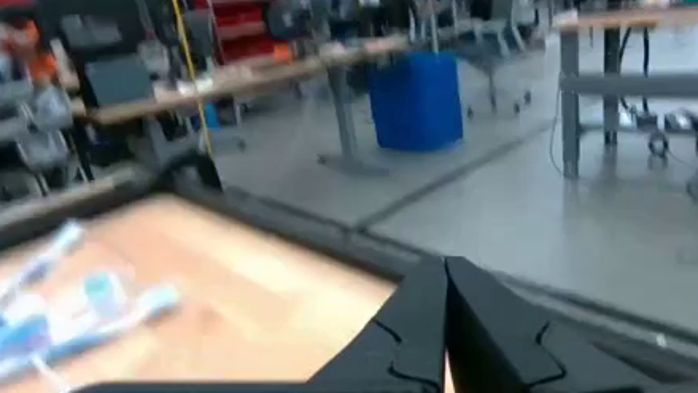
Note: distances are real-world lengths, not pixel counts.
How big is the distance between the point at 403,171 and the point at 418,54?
0.801 m

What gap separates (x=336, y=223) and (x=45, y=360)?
1991mm

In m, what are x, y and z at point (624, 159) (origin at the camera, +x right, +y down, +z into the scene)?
(1.482, -0.196, 2.625)

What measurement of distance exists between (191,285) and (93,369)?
111 mm

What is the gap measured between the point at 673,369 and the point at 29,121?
225.9cm

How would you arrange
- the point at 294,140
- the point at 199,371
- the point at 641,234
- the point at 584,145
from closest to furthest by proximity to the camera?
the point at 199,371 < the point at 641,234 < the point at 584,145 < the point at 294,140

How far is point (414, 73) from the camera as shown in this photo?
316.4 centimetres

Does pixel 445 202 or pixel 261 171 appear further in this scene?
pixel 261 171

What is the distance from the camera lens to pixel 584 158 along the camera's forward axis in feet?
8.959

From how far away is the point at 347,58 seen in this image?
8.822 ft

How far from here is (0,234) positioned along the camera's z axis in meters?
0.655

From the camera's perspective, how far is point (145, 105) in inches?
84.30

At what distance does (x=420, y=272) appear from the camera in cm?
9.4

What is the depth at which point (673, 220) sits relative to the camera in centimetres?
199.2

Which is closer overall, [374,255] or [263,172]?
[374,255]

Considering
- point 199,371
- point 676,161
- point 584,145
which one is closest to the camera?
point 199,371

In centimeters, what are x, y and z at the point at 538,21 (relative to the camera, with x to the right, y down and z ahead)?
(160.5, -148.0, 417.1)

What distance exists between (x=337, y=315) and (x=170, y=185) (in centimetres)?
43.0

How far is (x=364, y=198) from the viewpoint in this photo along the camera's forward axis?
8.594 ft

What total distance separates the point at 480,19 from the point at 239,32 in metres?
1.932

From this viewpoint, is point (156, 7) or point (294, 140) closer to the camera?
point (294, 140)

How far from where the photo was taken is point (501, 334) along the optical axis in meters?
0.069

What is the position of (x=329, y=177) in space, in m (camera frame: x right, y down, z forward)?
(-0.101, -0.110, 2.962)
